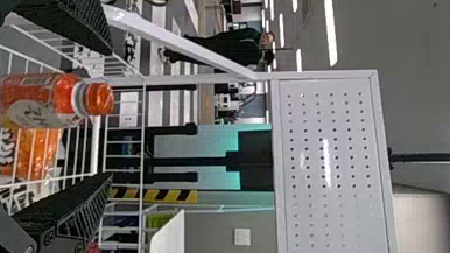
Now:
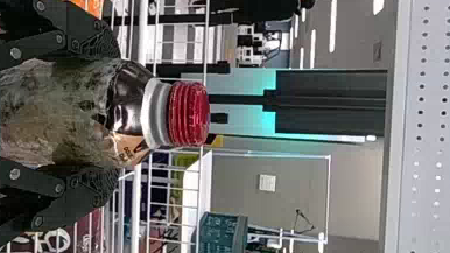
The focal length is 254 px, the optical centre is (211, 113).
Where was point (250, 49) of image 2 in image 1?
[226, 96]
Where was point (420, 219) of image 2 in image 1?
out of view
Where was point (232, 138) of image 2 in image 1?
[206, 194]
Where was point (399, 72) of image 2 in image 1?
[278, 179]
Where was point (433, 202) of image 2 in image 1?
out of view
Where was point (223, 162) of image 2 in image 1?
[196, 219]
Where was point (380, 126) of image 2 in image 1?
hidden
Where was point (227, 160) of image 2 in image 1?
[200, 216]
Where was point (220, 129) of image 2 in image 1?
[193, 187]
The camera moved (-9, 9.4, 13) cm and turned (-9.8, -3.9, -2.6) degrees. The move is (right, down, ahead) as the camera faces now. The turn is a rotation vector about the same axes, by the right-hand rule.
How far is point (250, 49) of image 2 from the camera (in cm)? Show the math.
Same point in image 1: (226, 96)
Lens distortion: small
With the camera's turn undone = (226, 96) rotated by (9.8, 3.9, 2.6) degrees = (246, 52)
Shift in x = 246 − 250 = -4 px, too small to triangulate
Depth ≈ 811.4 cm
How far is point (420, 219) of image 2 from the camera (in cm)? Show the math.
Same point in image 1: out of view, so can't triangulate
Depth ≈ 31.0 cm
